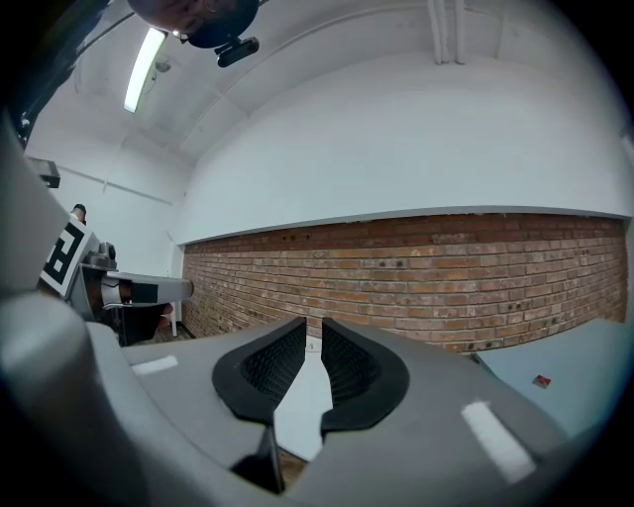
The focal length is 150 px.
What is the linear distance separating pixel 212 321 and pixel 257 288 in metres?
0.89

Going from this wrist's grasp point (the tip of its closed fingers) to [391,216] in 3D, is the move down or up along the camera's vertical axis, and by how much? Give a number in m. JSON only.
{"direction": "up", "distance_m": 0.204}

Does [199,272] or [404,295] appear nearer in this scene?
[404,295]

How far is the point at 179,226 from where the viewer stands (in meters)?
2.00

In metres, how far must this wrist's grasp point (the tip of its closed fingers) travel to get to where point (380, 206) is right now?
0.63

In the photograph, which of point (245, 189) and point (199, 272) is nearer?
point (245, 189)

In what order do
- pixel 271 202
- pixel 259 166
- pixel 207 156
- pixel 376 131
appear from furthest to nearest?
pixel 207 156 > pixel 259 166 > pixel 271 202 > pixel 376 131

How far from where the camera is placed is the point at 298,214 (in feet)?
2.67

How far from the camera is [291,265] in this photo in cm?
95.5

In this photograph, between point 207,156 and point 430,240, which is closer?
point 430,240

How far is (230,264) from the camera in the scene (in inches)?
50.90

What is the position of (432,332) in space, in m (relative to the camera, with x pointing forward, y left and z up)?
(0.536, -0.540, -0.390)

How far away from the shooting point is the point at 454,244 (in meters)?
0.55

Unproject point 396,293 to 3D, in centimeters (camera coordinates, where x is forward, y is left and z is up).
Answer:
(64.8, -38.5, -21.6)

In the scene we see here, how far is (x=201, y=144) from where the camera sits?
5.938 feet

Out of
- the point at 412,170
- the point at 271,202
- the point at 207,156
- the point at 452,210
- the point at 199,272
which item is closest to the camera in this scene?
the point at 452,210

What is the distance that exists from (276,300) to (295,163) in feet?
3.03

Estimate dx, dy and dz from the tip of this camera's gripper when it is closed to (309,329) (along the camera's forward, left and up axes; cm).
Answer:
(72.0, 3.4, -43.0)

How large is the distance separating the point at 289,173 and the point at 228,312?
4.296 feet

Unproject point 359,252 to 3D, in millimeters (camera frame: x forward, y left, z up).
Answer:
(767, -225, -18)

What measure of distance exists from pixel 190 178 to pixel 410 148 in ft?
11.19

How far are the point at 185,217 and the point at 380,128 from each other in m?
2.72

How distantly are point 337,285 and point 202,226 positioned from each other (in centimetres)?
162.0

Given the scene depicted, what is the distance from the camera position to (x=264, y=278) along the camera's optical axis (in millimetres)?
1056

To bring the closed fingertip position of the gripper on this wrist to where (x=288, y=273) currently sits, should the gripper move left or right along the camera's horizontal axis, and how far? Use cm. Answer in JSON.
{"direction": "left", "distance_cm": 17.4}

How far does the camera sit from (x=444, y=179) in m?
0.49

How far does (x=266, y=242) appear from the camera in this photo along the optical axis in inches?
43.12
